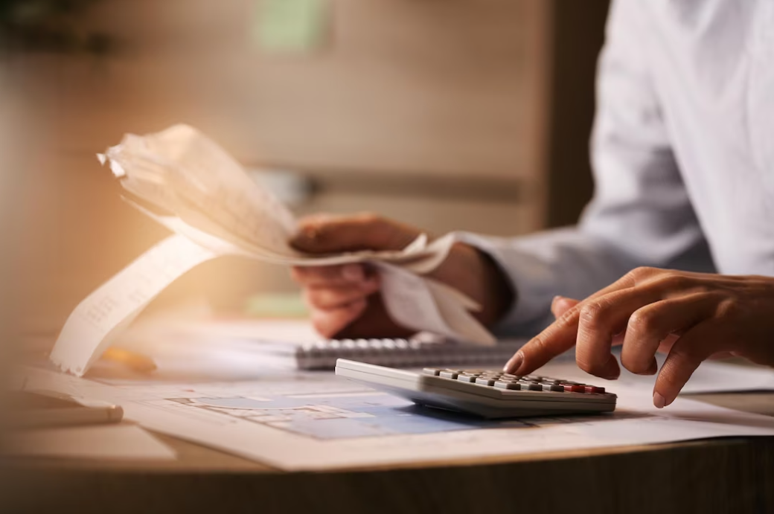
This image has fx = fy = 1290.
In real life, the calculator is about 17.1 cm long.
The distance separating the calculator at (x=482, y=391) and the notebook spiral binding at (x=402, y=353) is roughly 27.8 cm.
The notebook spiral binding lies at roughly 104.5 cm from the camera.
